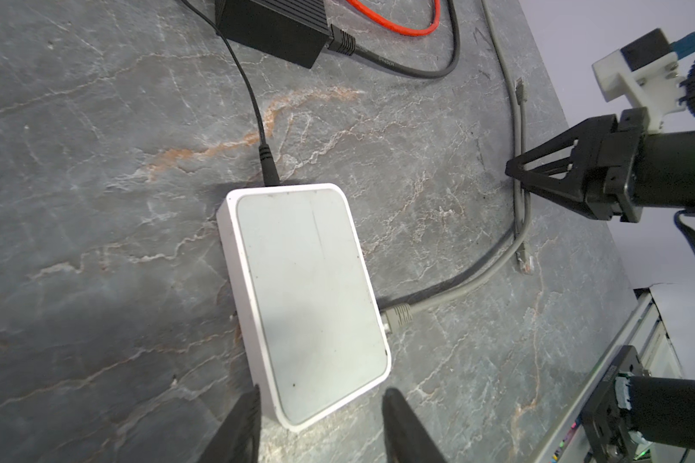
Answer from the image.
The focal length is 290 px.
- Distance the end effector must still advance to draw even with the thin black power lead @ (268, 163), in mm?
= 103
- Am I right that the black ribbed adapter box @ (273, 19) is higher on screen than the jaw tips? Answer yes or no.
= yes
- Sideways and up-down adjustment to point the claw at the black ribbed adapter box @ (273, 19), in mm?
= 22 to the left and 121 up
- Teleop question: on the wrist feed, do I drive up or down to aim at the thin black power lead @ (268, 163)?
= up
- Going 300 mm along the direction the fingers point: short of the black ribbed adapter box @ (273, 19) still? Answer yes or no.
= no
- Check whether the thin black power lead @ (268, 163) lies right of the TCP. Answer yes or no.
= no
